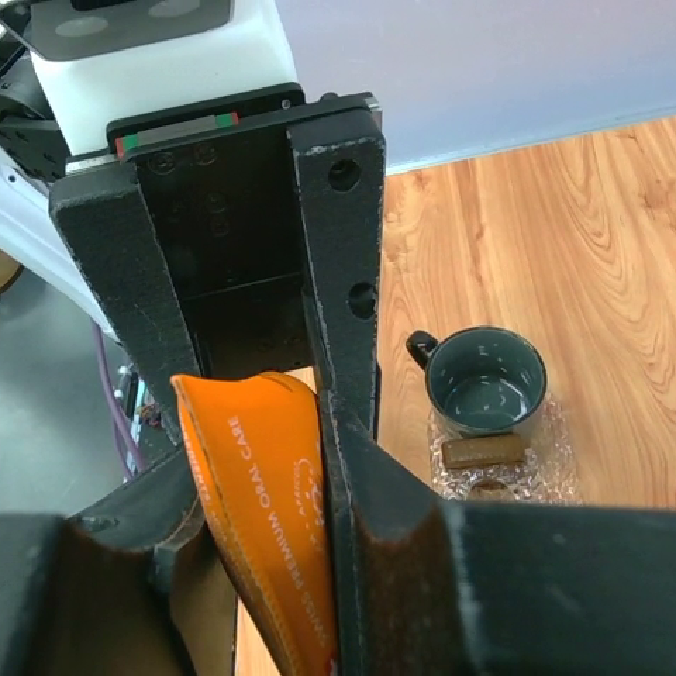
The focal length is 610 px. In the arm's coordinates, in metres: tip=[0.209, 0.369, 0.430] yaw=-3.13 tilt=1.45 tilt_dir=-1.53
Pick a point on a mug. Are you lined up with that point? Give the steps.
Mug: at (483, 365)
Going straight down, the gripper lands at: (406, 626)
Gap right in the image: about 0.094 m
Gap up in the image: about 0.200 m
Image right, in the arm's axes = (cos(yaw), sin(yaw)) = (cos(-3.13), sin(-3.13)) = (-1.000, -0.012)
Image up, in the arm's axes = (-sin(yaw), cos(yaw)) = (0.012, -1.000)
Move = gap right * image right + gap up * image up = 0.094 * (-1.000, -0.012) + 0.200 * (0.012, -1.000) = (-0.092, -0.201) m
Goal = tip + move = (0.209, 0.369) + (-0.092, -0.201) = (0.117, 0.168) m
Distance to move = sqrt((-0.092)^2 + (-0.201)^2) = 0.221 m
Lined up (within 0.02 m)? 0.221 >= 0.02, so no
